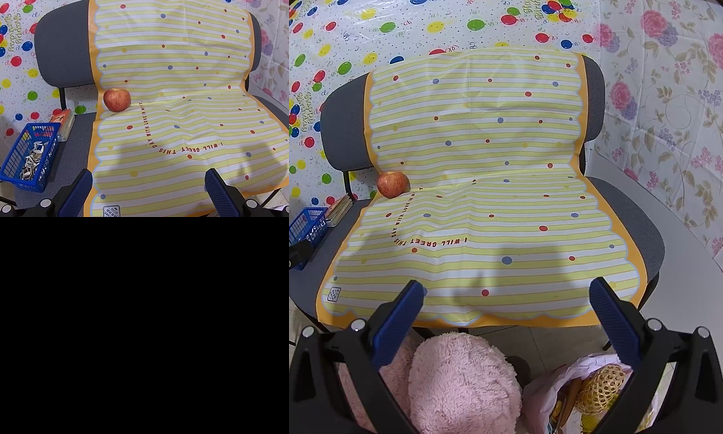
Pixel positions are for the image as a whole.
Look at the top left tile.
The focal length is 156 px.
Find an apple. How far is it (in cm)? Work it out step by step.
Pixel: (117, 99)
Edges: (103, 101), (131, 98)
Size in the image = sqrt((131 - 103)^2 + (101 - 98)^2) = 28 px
Actual size ≈ 8.0 cm
Depth = focal length * actual size / size in the image = 156 * 8.0 / 28 = 44.6 cm
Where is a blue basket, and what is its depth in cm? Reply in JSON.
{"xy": [30, 154], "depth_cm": 29.9}
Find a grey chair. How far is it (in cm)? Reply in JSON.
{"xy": [63, 48], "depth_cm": 36.5}
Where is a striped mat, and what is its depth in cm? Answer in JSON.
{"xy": [171, 108], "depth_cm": 46.7}
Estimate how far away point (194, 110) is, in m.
0.43
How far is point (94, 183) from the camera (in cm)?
27.2
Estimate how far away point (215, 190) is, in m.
0.09
